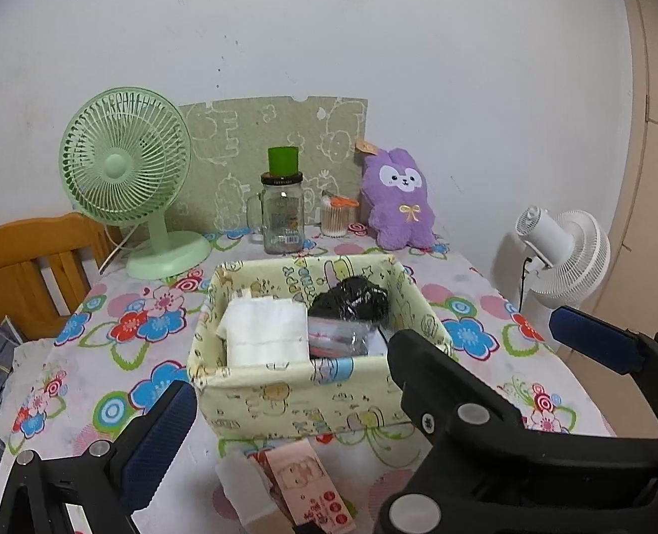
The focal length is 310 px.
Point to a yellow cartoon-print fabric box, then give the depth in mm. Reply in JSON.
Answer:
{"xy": [300, 396], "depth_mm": 204}

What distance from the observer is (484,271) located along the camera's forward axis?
33.78 inches

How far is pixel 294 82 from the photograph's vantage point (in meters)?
0.535

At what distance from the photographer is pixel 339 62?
529mm

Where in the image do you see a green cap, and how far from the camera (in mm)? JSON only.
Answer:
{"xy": [283, 162], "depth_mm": 485}

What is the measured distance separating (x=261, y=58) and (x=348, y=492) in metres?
0.679

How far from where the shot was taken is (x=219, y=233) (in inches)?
24.90

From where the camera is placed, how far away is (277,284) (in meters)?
0.324

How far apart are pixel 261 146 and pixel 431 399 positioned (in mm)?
612

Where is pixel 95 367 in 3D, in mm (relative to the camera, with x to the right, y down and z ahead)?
(-288, 116, 285)

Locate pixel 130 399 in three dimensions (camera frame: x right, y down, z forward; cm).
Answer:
(-21.2, 13.6, 25.6)

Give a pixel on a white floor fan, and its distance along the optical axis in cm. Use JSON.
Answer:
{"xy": [565, 256], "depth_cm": 62.2}

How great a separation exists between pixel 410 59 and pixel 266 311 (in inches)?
24.37

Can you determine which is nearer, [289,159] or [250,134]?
[289,159]

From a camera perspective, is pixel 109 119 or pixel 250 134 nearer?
pixel 109 119

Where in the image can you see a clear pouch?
(338, 335)

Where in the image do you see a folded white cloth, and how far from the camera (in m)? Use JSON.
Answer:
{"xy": [266, 332], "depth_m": 0.237}

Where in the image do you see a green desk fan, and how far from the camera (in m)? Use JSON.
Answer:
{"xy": [130, 166], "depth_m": 0.341}

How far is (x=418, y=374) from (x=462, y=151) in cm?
73.2

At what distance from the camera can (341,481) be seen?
204mm

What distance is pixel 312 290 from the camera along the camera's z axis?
1.099 ft

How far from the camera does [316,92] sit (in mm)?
554
